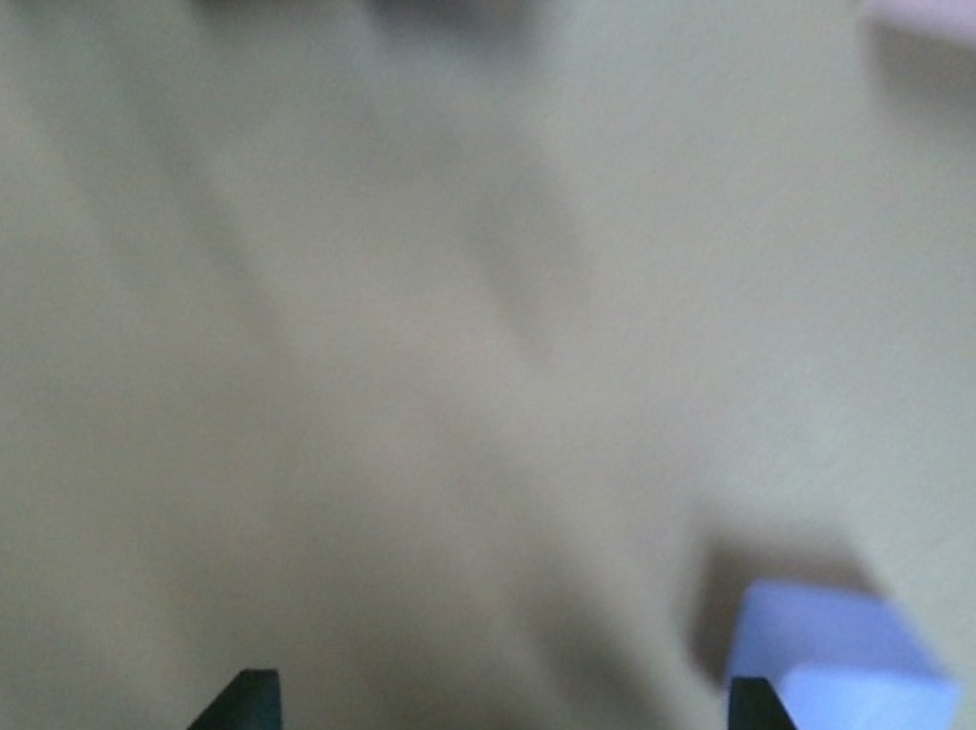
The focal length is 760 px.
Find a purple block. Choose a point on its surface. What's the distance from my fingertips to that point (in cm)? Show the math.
Where the fingertips would meet: at (506, 715), depth ≈ 16.4 cm
Purple block: at (865, 689), depth ≈ 25.6 cm
Ahead = object depth − fingertip depth = 25.6 − 16.4 = 9.2 cm
Right of the fingertips ≈ 11.5 cm
Down from the fingertips ≈ 2.6 cm
Straight-line distance = √(ahead² + right² + down²) = √(9.2² + 11.5² + 2.6²) = 15.0 cm
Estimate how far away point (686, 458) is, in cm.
29.4
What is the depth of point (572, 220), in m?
0.270
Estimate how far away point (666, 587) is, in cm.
31.1
